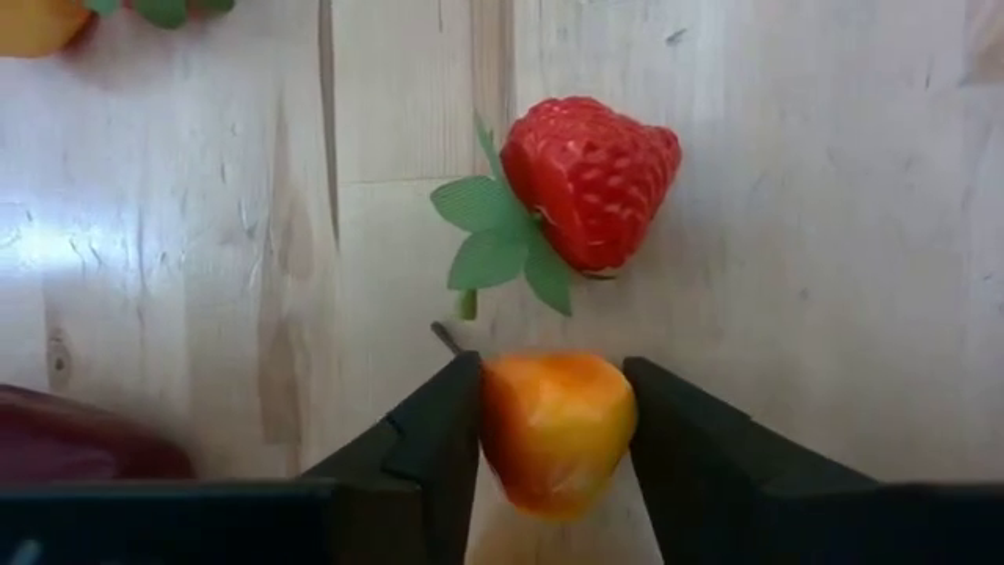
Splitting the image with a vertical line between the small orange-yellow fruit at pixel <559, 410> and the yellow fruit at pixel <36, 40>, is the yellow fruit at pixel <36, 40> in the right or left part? left
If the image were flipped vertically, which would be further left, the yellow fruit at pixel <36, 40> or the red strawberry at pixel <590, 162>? the yellow fruit
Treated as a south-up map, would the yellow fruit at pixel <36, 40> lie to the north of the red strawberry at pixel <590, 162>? no
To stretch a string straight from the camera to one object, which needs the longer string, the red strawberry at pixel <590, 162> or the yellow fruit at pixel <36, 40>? the yellow fruit
